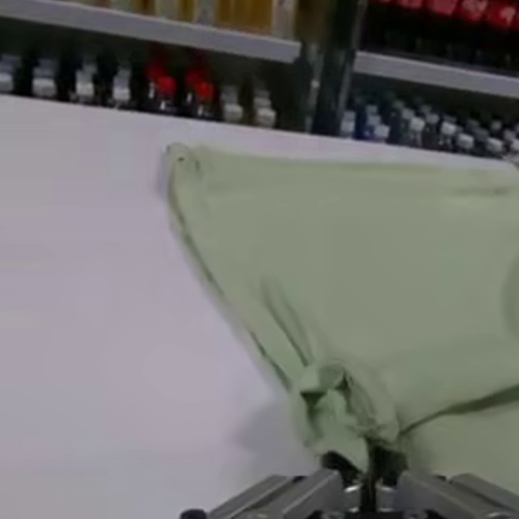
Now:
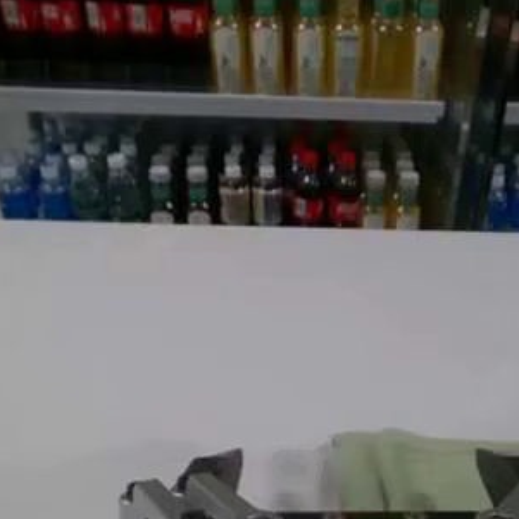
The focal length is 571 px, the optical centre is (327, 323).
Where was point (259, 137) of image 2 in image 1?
[114, 59]
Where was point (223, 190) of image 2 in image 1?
hidden
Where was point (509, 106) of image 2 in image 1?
[359, 53]
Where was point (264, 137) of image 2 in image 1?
[120, 59]
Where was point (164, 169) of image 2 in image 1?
[6, 78]
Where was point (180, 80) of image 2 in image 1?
out of view
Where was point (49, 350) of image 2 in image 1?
out of view
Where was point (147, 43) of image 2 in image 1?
out of view
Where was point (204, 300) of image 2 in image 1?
[47, 158]
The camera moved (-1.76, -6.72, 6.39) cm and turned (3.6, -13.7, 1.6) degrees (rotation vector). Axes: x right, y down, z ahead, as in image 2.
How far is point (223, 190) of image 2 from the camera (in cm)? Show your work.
In image 1: hidden, so can't triangulate
Depth ≈ 114.3 cm
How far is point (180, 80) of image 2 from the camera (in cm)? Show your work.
In image 1: out of view, so can't triangulate
Depth ≈ 104.8 cm
